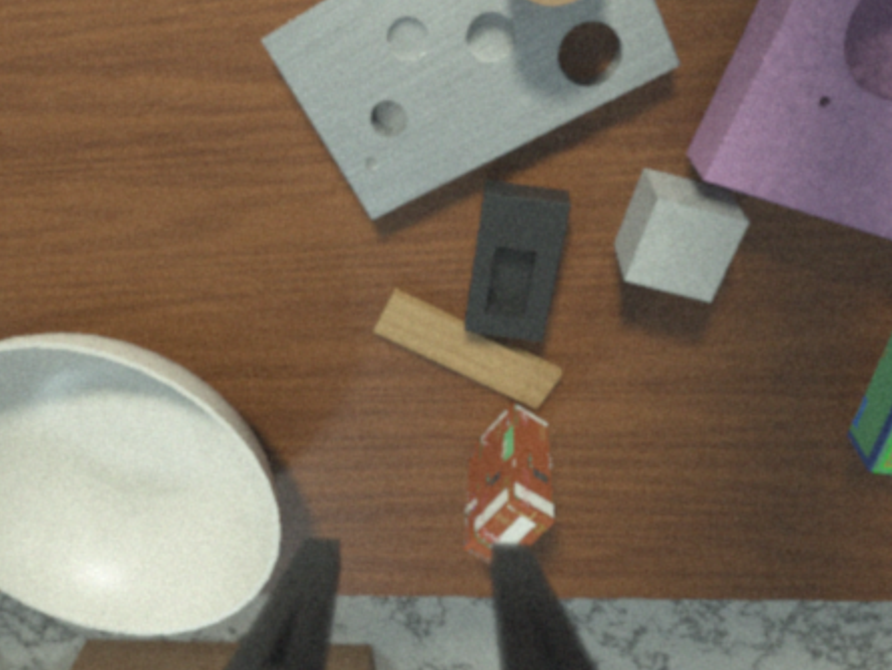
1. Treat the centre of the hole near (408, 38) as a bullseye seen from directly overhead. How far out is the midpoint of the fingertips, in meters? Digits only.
0.036
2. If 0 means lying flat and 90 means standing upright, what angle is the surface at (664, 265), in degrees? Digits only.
0
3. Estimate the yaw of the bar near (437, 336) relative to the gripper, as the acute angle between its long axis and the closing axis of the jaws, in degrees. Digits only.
25
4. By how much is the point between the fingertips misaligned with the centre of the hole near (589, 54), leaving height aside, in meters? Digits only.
0.045
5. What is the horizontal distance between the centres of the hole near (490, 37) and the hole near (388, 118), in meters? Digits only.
0.053
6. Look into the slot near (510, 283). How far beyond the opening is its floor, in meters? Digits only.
0.013
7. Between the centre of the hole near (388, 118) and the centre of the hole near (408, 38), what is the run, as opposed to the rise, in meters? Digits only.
0.033
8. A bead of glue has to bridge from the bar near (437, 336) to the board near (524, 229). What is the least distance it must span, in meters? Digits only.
0.004
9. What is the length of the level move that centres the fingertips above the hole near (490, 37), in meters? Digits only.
0.021
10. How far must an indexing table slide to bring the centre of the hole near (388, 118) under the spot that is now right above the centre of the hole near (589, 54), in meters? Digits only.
0.085
